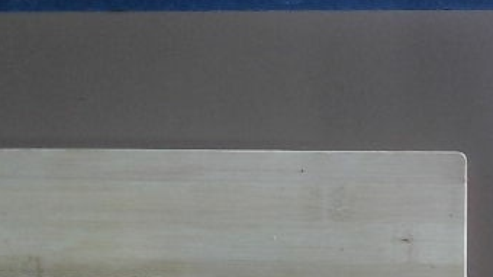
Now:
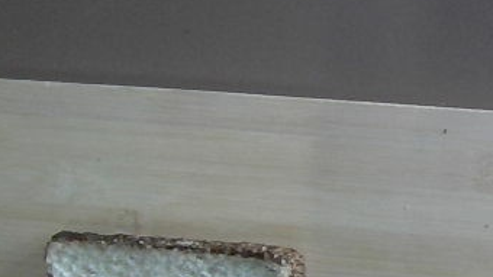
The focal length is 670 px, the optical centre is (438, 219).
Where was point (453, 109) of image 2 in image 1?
[308, 151]
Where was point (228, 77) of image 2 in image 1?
[117, 135]
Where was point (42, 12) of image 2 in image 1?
out of view
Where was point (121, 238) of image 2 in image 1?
out of view
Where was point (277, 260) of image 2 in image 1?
out of view
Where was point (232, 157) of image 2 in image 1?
[120, 203]
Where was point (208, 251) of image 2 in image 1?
out of view
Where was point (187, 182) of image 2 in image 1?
[82, 227]
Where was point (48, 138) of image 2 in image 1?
out of view
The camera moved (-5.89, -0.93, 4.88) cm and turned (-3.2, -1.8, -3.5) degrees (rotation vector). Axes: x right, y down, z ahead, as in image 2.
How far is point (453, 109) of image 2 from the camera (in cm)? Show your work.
Match in image 1: (308, 151)
Lens distortion: small
With the camera's turn undone = (308, 151) rotated by (3.2, 1.8, 3.5) degrees = (334, 106)
Shift in x = 334 - 453 = -119 px
Pixels from centre = 334 - 438 = -104 px
Depth = (focal length * move right - pixels from centre * move ahead) / shift = (670 * (-5.89) - (-104) * 4.88) / (-119) = (-3946.3 - (-507.52)) / (-119) = -3438.78 / (-119) = 28.9 cm
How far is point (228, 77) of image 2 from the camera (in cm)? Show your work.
Match in image 1: (117, 135)
Lens distortion: small
With the camera's turn undone = (117, 135) rotated by (3.2, 1.8, 3.5) degrees = (146, 79)
Shift in x = 146 - 228 = -82 px
Pixels from centre = 146 - 438 = -292 px
Depth = (focal length * move right - pixels from centre * move ahead) / shift = (670 * (-5.89) - (-292) * 4.88) / (-82) = (-3946.3 - (-1424.96)) / (-82) = -2521.34 / (-82) = 30.7 cm
